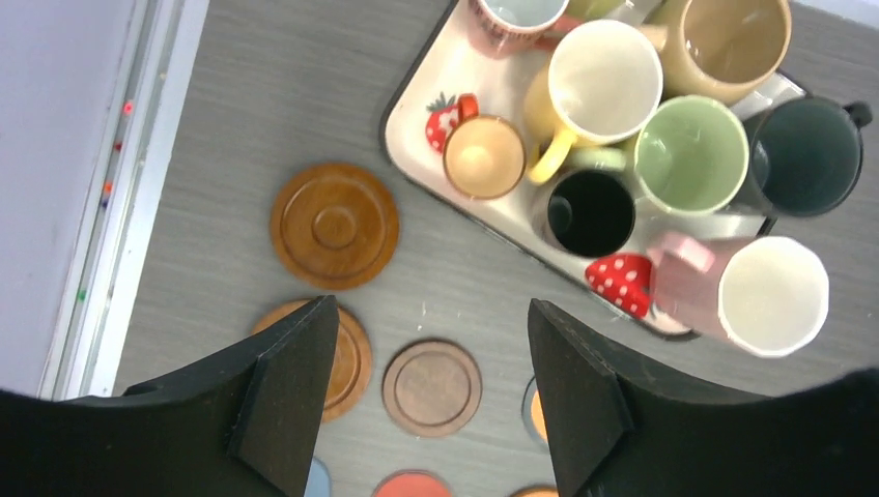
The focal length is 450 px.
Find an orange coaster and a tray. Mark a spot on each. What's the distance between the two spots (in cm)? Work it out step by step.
Orange coaster: at (334, 225), depth: about 38.5 cm
Tray: at (444, 77), depth: about 38.9 cm
Gap across the image: about 16.0 cm
Depth gap = 38.9 - 38.5 = 0.4 cm
Total distance = sqrt(gap across the image^2 + depth gap^2) = sqrt(16.0^2 + 0.4^2) = 16.0 cm
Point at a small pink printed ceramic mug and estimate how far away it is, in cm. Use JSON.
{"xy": [511, 25], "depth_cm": 30.0}
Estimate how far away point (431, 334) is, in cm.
40.4
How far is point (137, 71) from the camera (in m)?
0.389
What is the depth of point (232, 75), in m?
0.379
